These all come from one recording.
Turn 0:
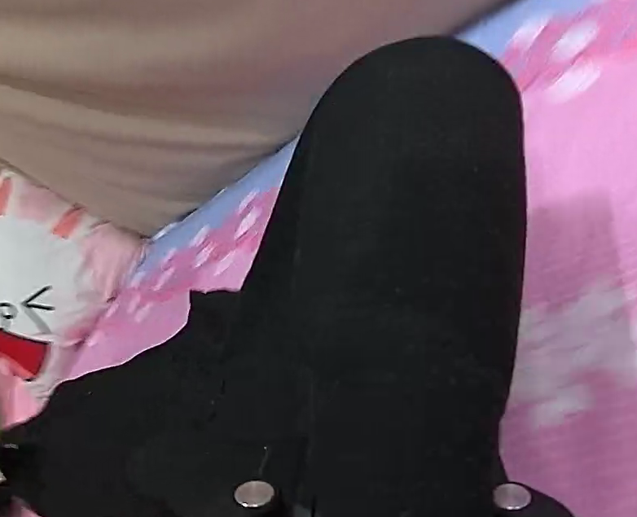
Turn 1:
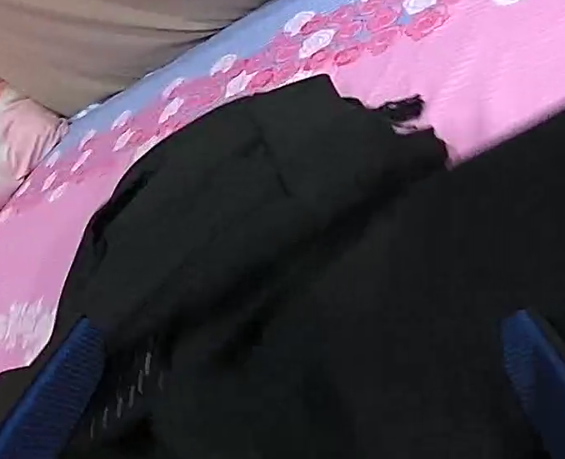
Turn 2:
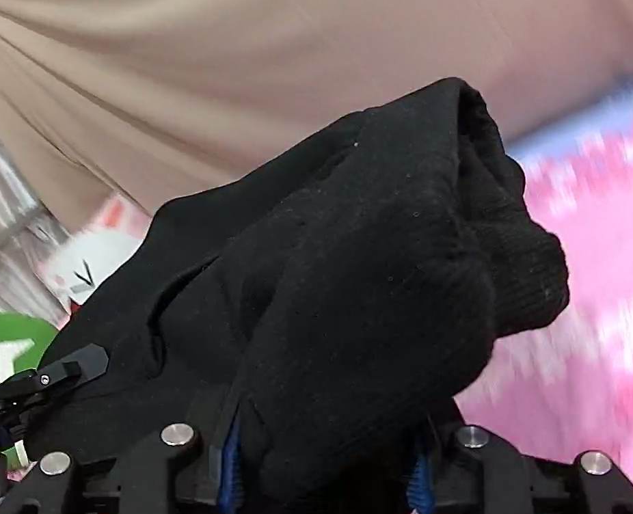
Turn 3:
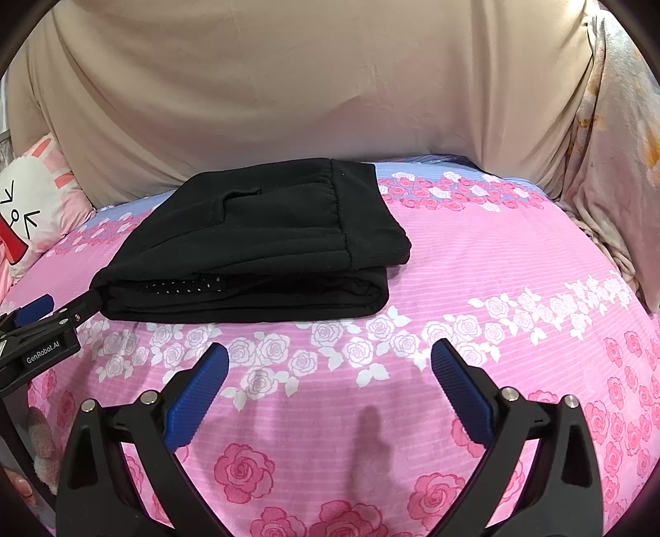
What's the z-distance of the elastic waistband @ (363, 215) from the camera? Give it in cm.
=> As far as I can tell, the elastic waistband @ (363, 215) is 19.6 centimeters from the camera.
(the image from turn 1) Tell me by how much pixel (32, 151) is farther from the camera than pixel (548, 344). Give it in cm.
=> Along the viewing axis, pixel (32, 151) lies beyond pixel (548, 344) by 74.2 centimeters.
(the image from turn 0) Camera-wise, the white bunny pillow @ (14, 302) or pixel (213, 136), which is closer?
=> For the white bunny pillow @ (14, 302) versus pixel (213, 136), closer to the camera is pixel (213, 136).
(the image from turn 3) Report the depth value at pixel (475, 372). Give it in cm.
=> Looking through the camera, pixel (475, 372) is about 7.9 centimeters away.
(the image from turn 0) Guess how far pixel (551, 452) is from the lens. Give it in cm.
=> From where the picture was taken, pixel (551, 452) is about 17.8 centimeters away.
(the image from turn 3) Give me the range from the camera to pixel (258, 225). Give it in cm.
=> The range from the camera to pixel (258, 225) is 19.0 centimeters.
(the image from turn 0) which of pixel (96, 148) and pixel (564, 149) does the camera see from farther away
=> Between pixel (96, 148) and pixel (564, 149), the object deeper in the scene is pixel (96, 148).
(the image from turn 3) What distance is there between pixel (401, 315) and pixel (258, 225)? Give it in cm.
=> A straight line from pixel (401, 315) to pixel (258, 225) would be 13.4 centimeters long.
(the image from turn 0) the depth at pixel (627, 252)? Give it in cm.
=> Along the camera's viewing axis, pixel (627, 252) is 20.9 centimeters out.
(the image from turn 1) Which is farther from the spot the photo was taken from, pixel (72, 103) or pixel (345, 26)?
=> Seen from the camera, of pixel (72, 103) and pixel (345, 26) the further one is pixel (72, 103).
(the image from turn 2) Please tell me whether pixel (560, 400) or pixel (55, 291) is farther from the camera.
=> Between pixel (560, 400) and pixel (55, 291), the greater distance from the camera belongs to pixel (55, 291).
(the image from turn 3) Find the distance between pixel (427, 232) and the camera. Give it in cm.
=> The depth of pixel (427, 232) is 29.3 centimeters.
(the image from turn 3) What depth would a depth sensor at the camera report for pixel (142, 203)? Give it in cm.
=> The estimated depth of pixel (142, 203) from the camera is 47.2 centimeters.
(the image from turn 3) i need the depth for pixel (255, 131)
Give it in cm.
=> Pixel (255, 131) is at a depth of 39.2 centimeters.
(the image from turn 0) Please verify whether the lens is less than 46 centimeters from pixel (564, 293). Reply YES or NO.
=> YES
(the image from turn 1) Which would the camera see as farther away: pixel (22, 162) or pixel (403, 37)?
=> Of pixel (22, 162) and pixel (403, 37), the more distant from the viewpoint is pixel (22, 162).
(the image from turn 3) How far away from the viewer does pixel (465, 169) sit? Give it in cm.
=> The estimated depth of pixel (465, 169) from the camera is 44.3 centimeters.
